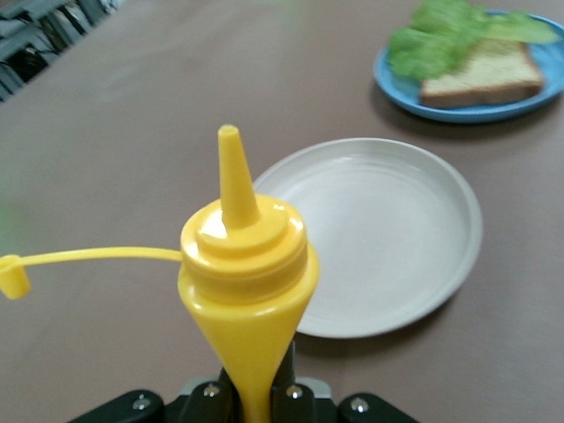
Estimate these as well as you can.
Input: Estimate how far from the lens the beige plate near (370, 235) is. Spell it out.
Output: Thirty-two centimetres
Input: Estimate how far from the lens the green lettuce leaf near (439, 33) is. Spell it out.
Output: Forty-four centimetres
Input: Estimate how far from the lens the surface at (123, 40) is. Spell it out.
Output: Seventy-eight centimetres
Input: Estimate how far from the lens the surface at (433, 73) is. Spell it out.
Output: Forty-two centimetres
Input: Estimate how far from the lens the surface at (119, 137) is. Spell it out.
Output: Fifty-four centimetres
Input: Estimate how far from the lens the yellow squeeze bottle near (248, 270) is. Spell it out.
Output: Eleven centimetres
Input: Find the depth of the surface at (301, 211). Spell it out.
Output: Thirty-six centimetres
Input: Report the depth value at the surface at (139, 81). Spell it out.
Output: Sixty-four centimetres
